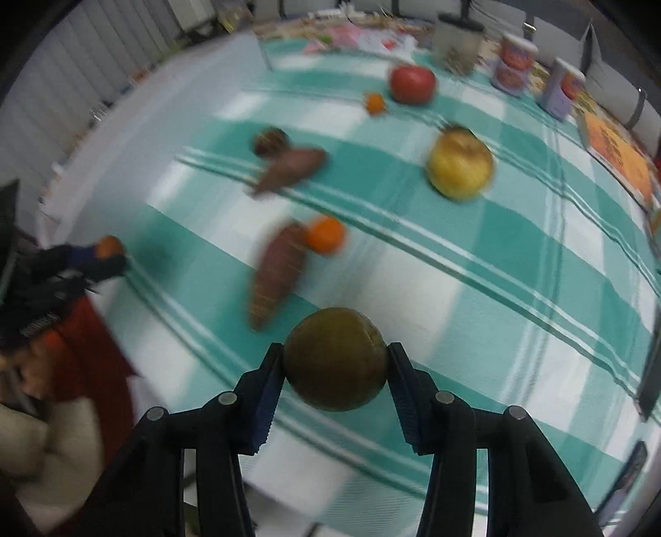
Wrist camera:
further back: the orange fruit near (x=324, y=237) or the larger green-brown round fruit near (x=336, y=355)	orange fruit
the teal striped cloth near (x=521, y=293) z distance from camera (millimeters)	180
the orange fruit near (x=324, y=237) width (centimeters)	3.1
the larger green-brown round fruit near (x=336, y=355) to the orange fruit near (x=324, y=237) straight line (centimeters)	12.1
